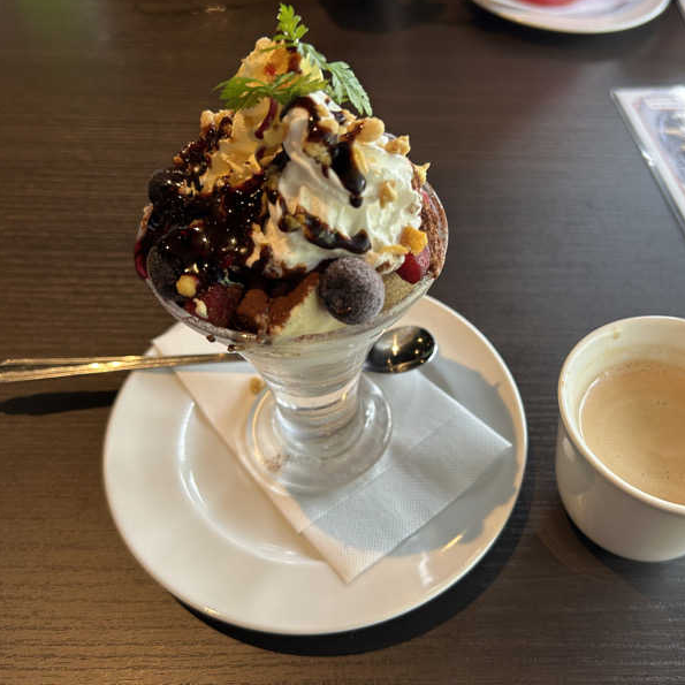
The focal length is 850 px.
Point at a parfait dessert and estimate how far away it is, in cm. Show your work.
Location: (297, 250)
Opposite edges: (280, 8), (318, 485)
Apparent size = sqrt((318 - 280)**2 + (485 - 8)**2) = 479 px
True size ~ 15.4 cm
Depth = focal length * true size / apparent size = 850 * 15.4 / 479 = 27.3 cm
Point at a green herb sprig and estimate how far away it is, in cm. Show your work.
Location: (294, 80)
Opposite edges: (217, 85), (356, 76)
Apparent size = sqrt((356 - 217)**2 + (85 - 76)**2) = 139 px
True size ~ 4.5 cm
Depth = focal length * true size / apparent size = 850 * 4.5 / 139 = 27.5 cm
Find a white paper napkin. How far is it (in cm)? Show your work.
Location: (387, 486)
Opposite edges: (155, 348), (459, 493)
Apparent size = sqrt((459 - 155)**2 + (493 - 348)**2) = 337 px
True size ~ 12.9 cm
Depth = focal length * true size / apparent size = 850 * 12.9 / 337 = 32.5 cm
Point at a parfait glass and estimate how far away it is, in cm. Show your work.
Location: (312, 400)
Opposite edges: (291, 489), (429, 192)
Apparent size = sqrt((429 - 291)**2 + (489 - 192)**2) = 327 px
True size ~ 13.1 cm
Depth = focal length * true size / apparent size = 850 * 13.1 / 327 = 34.1 cm
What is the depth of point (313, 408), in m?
0.35
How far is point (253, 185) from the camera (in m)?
0.27
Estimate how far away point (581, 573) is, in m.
0.31
